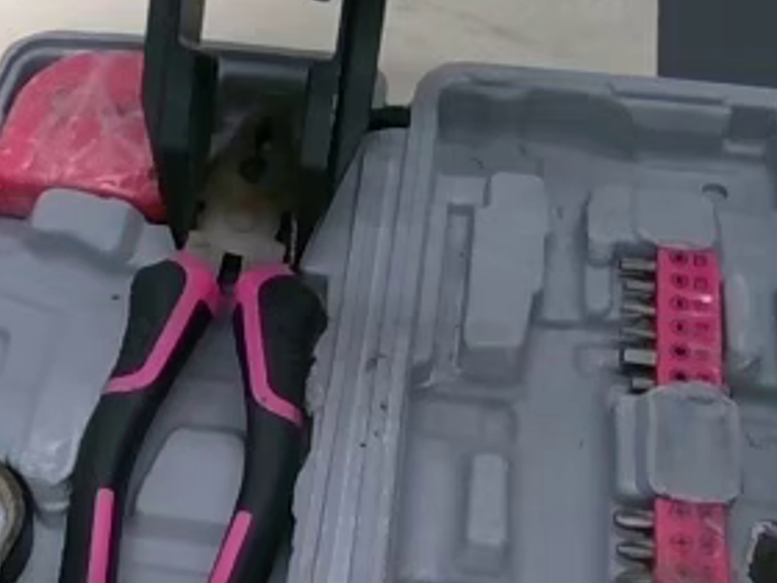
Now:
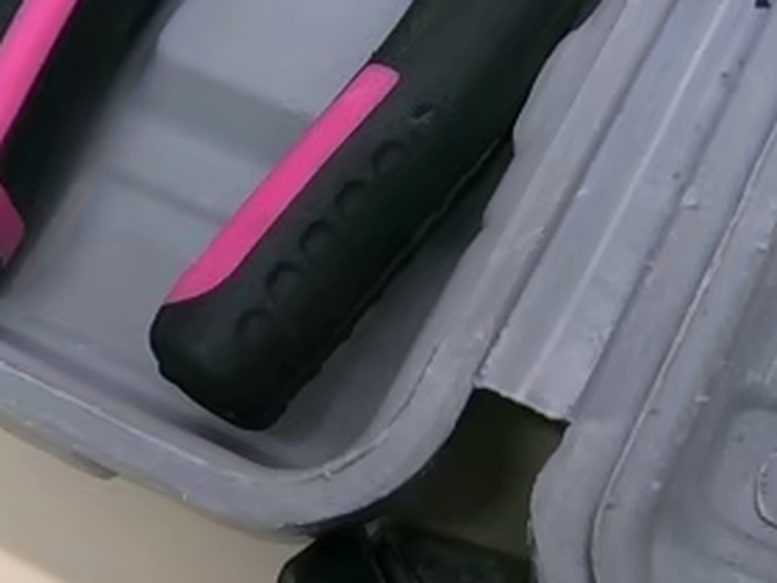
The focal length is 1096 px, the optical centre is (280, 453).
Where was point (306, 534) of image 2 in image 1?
on the gripper
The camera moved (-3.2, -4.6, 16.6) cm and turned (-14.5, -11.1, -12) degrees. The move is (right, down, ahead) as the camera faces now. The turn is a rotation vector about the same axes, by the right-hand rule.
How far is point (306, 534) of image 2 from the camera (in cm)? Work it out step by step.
Match in image 1: it moves with the camera, so can't triangulate
Estimated depth ≈ 8.4 cm
